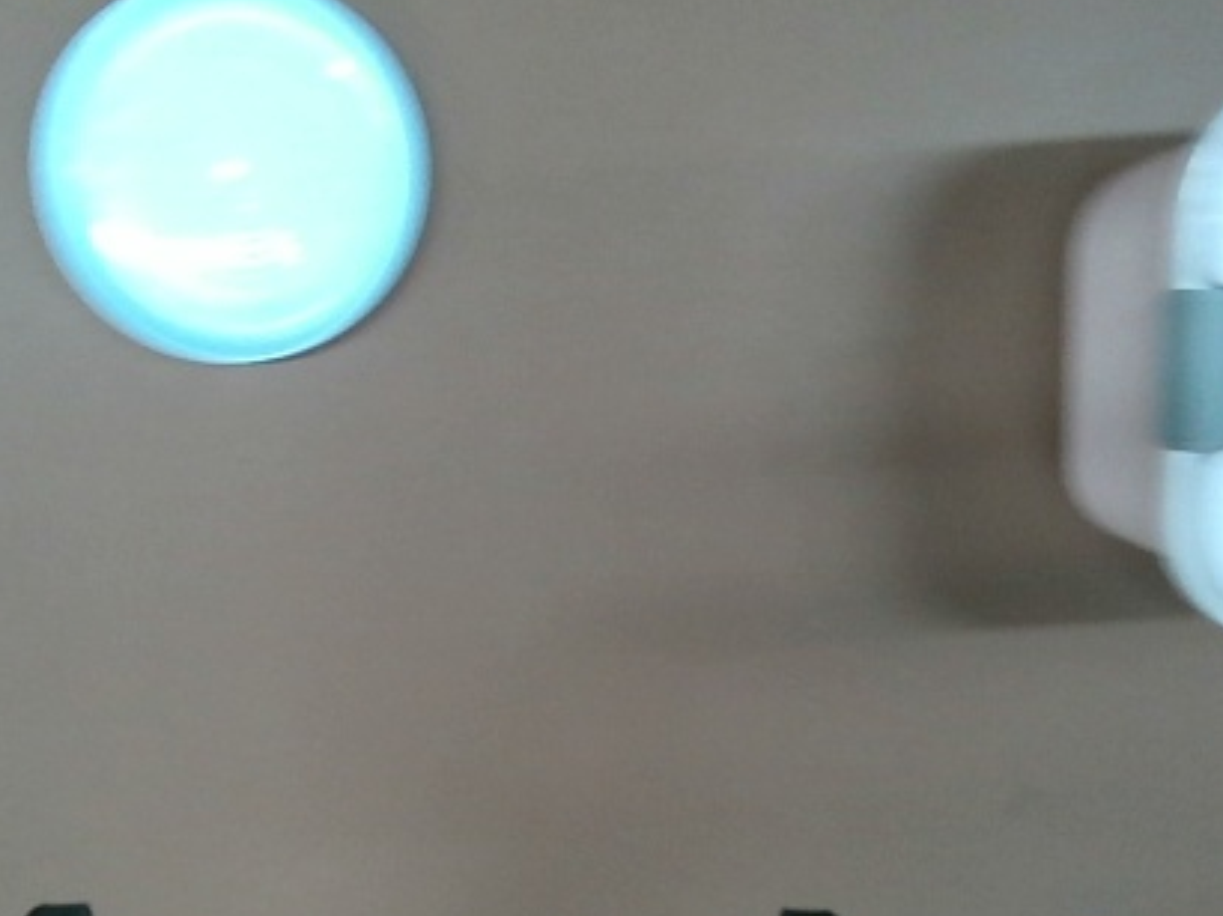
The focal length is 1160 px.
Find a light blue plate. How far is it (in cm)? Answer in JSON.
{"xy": [231, 165], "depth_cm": 57.6}
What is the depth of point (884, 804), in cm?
65.7
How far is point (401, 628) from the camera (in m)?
0.628
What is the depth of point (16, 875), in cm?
64.6
